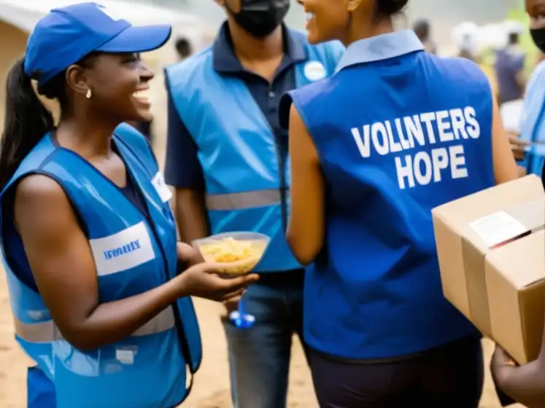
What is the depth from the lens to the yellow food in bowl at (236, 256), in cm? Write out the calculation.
Edge pixels: (194, 244), (269, 238)
Physical size parallel to the image plane ≈ 20.2 cm
Size in pixels = √((269 - 194)² + (244 - 238)²) = 75 px
Focal length ≈ 730 px
Depth = focal length × physical size / size in pixels = 730 × 20.2 / 75 = 196.6 cm
